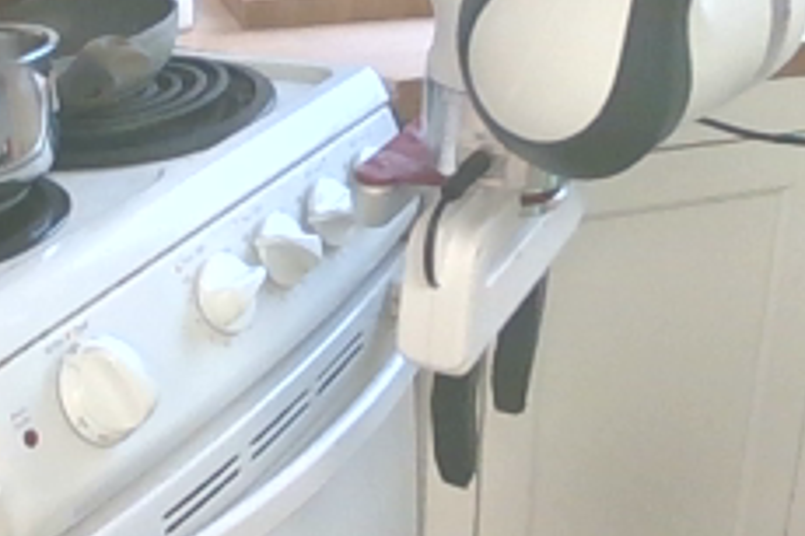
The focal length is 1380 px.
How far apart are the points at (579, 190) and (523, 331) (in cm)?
8.6
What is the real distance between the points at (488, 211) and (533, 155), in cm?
9.9
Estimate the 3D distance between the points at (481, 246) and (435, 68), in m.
0.09
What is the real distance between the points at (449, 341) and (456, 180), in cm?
7.6
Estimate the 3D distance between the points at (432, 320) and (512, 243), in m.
0.08
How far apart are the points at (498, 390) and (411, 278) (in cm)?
19.0
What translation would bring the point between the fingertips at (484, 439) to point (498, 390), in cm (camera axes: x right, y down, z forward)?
1.4, -2.3, 3.1
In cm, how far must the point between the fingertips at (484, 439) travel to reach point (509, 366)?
4.8
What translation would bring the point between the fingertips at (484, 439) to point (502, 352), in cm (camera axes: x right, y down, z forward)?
1.4, -4.7, 2.1
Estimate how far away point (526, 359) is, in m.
0.79
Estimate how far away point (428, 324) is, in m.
0.65
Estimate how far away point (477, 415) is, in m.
0.71
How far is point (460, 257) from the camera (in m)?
0.64
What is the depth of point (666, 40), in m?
0.51
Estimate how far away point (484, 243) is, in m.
0.64
